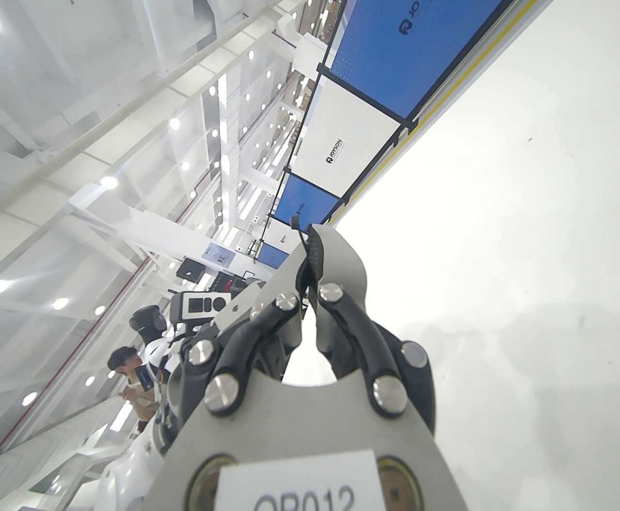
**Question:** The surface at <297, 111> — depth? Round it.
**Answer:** I'd say 8.2 m.

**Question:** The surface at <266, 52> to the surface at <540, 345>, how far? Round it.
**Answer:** Roughly 10.9 m.

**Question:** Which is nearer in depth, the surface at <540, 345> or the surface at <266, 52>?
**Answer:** The surface at <540, 345> is closer.

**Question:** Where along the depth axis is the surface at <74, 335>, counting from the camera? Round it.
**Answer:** Estimated at 5.8 m.

